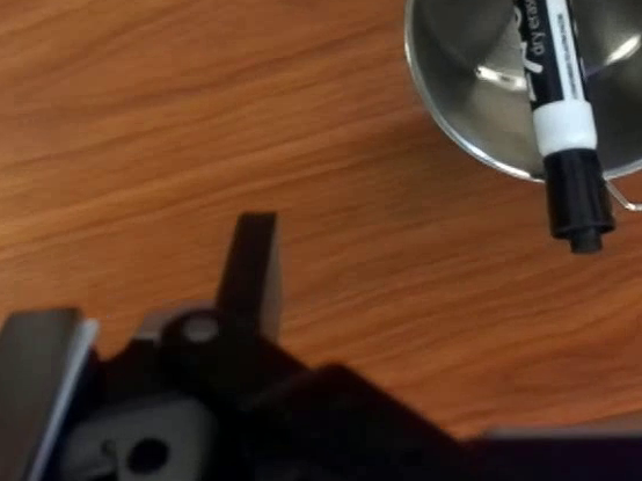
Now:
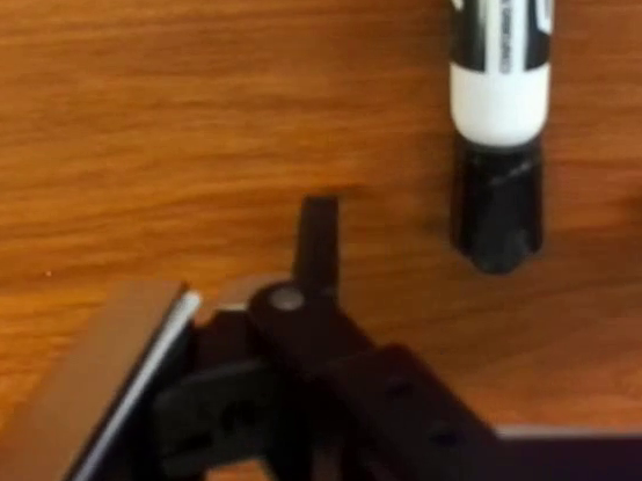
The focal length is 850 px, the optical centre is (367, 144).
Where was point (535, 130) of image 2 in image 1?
moved
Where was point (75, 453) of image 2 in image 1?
on the gripper
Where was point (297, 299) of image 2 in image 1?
on the gripper
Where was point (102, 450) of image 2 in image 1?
on the gripper
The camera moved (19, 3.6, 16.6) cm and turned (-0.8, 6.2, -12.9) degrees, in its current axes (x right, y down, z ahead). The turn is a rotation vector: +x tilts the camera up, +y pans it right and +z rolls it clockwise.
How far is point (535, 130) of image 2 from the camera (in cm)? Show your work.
Match in image 1: it moved, so can't triangulate
Depth ~ 16.6 cm
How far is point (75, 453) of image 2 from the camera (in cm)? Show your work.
Match in image 1: it moves with the camera, so can't triangulate
Depth ~ 9.0 cm
